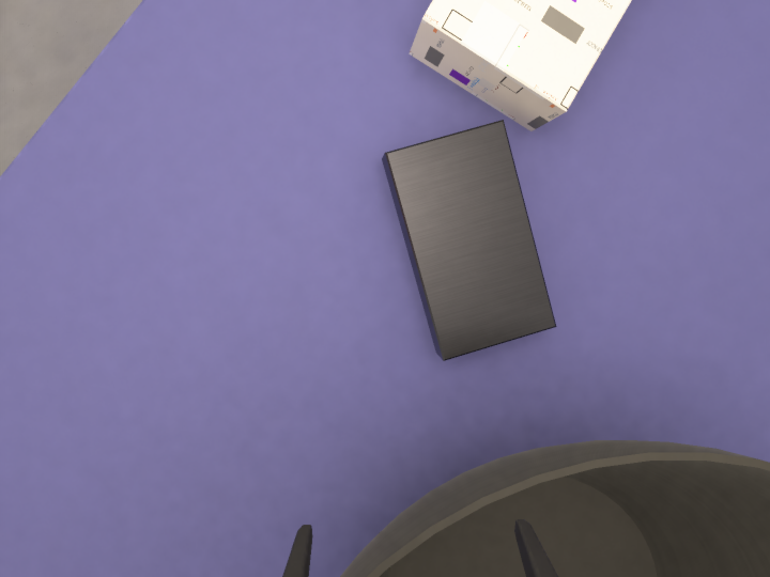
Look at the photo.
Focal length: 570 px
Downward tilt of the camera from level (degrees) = 83
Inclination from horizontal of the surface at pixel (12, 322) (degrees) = 0
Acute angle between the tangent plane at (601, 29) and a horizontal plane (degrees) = 0
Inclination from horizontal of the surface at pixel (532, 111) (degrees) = 90
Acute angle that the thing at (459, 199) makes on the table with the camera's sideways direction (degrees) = 74
